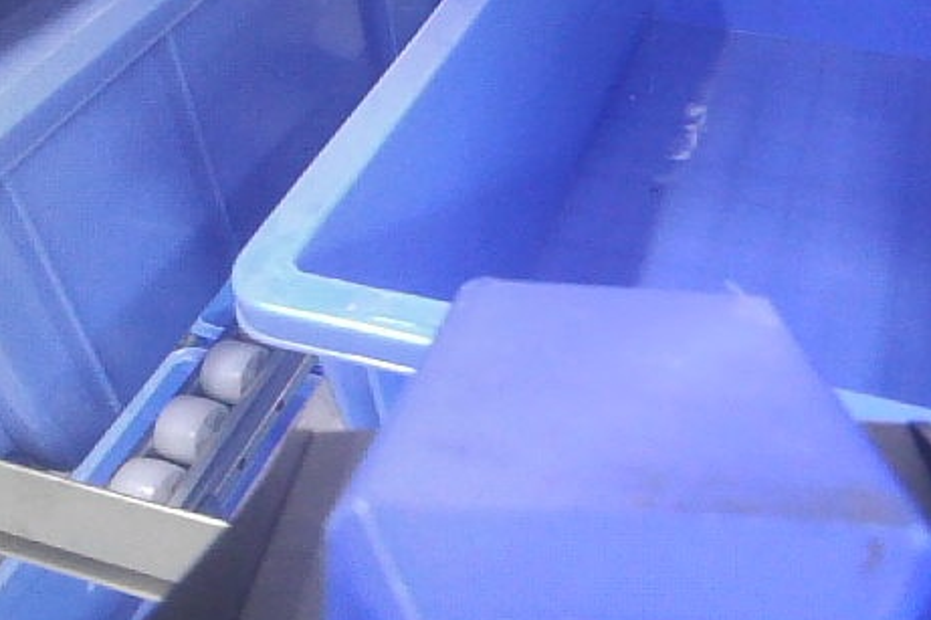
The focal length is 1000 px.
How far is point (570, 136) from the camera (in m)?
0.555
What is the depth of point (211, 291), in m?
0.499
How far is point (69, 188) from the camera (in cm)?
38.8
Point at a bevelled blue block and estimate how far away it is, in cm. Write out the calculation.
Pixel: (616, 526)
Opposite edges: (336, 509), (911, 509)
Apparent size = 911 - 336 = 575 px
Real size ~ 3.9 cm
Distance = focal length * real size / apparent size = 1000 * 3.9 / 575 = 6.8 cm
